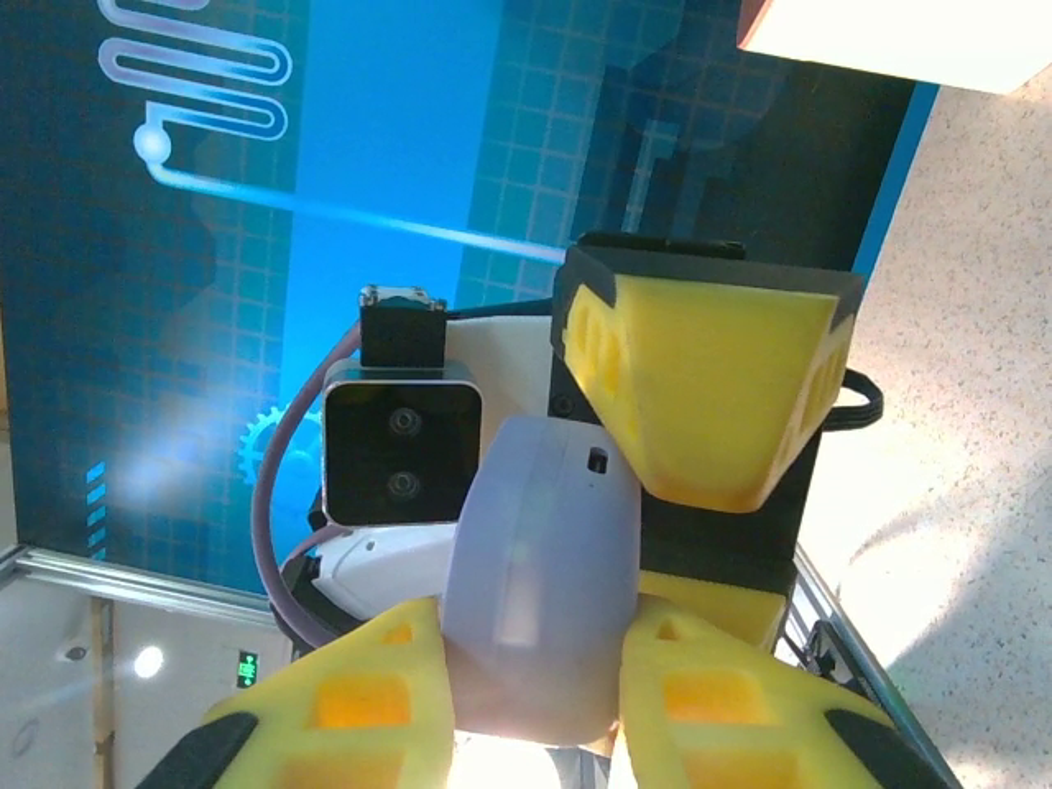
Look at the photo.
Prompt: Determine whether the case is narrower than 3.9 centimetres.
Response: Yes.

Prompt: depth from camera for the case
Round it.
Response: 8 centimetres.

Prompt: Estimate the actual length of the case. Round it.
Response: 4 centimetres.

